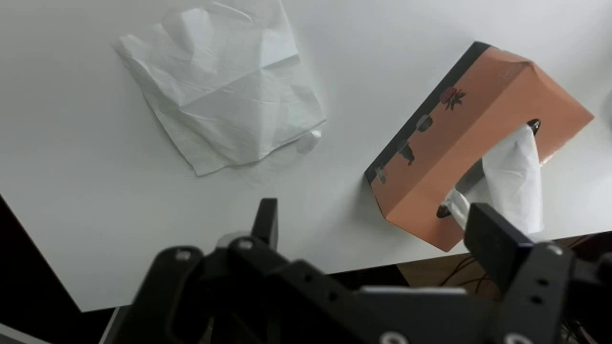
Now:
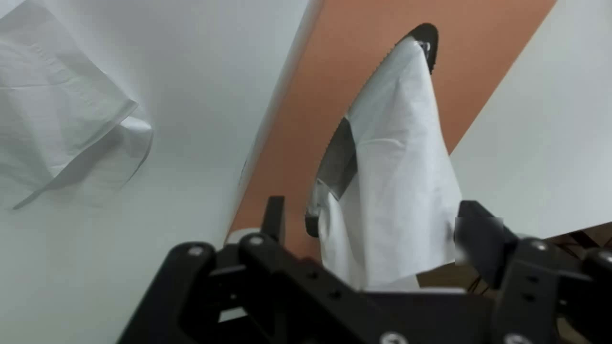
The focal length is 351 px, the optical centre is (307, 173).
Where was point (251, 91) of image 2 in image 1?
[389, 123]
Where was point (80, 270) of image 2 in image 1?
[224, 226]
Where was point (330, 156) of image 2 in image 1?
[466, 174]
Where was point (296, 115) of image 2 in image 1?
[459, 151]
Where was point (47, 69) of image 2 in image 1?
[283, 93]
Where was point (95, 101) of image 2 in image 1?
[303, 116]
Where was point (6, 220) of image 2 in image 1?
[191, 182]
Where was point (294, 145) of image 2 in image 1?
[452, 166]
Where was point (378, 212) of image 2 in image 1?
[511, 206]
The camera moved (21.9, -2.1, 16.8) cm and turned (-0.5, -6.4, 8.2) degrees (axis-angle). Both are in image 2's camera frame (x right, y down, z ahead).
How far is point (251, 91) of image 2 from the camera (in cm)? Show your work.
In image 1: (389, 123)
Lens distortion: small
Corrected for the turn = (389, 123) rotated by (0.5, 6.4, -8.2) degrees = (423, 104)
Shift in x = 423 - 251 = 172 px
Pixels from centre = 423 - 307 = 116 px
Depth = (focal length × move right - pixels from centre × move ahead) / shift = (351 × 21.9 - 116 × 16.8) / 172 = (7686.9 - 1948.8) / 172 = 5738.1 / 172 = 33.4 cm
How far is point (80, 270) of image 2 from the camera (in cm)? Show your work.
In image 1: (224, 226)
Lens distortion: small
Corrected for the turn = (224, 226) rotated by (0.5, 6.4, -8.2) degrees = (272, 230)
Shift in x = 272 - 80 = 192 px
Pixels from centre = 272 - 307 = -35 px
Depth = (focal length × move right - pixels from centre × move ahead) / shift = (351 × 21.9 - (-35) × 16.8) / 192 = (7686.9 - (-588)) / 192 = 8274.9 / 192 = 43.1 cm
